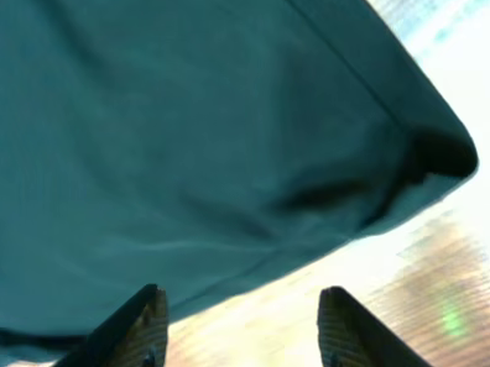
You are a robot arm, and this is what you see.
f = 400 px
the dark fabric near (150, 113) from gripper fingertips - 11 cm
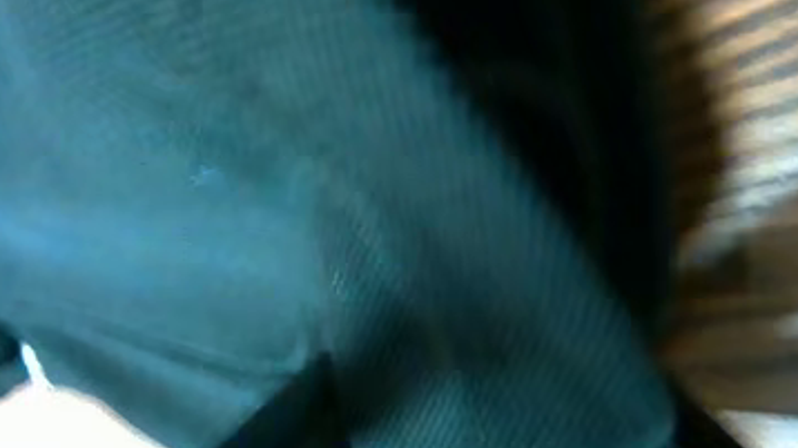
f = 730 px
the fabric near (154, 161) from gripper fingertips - 7 cm
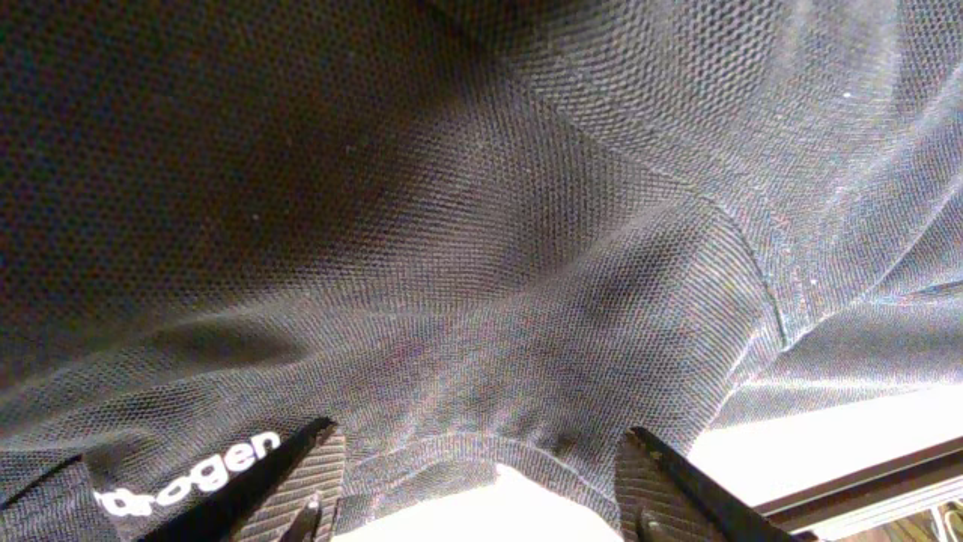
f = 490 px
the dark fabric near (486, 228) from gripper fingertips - 4 cm
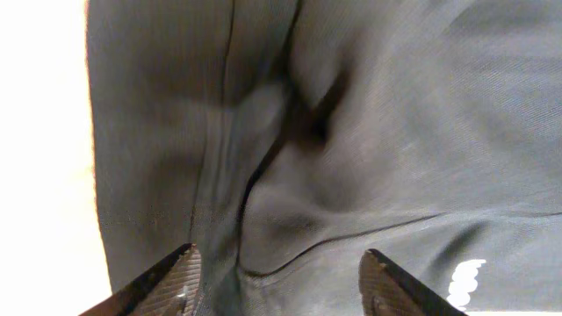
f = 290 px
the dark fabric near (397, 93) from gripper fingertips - 9 cm
